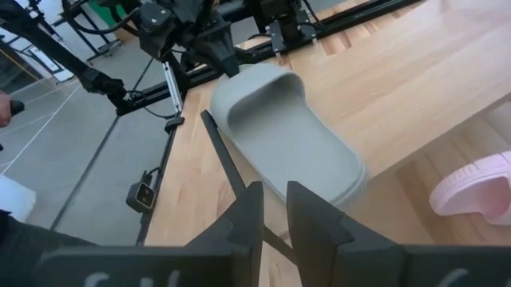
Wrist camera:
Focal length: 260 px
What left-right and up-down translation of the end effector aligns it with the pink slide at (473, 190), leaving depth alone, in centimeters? Right: 20.4 centimetres, down: 7.4 centimetres.
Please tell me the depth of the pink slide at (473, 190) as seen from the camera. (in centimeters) 25.0 centimetres.
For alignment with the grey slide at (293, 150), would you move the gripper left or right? Right.
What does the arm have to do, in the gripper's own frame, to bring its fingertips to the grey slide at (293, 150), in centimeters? Right: 2.6 centimetres, down: 3.5 centimetres, forward: 13.1 centimetres.
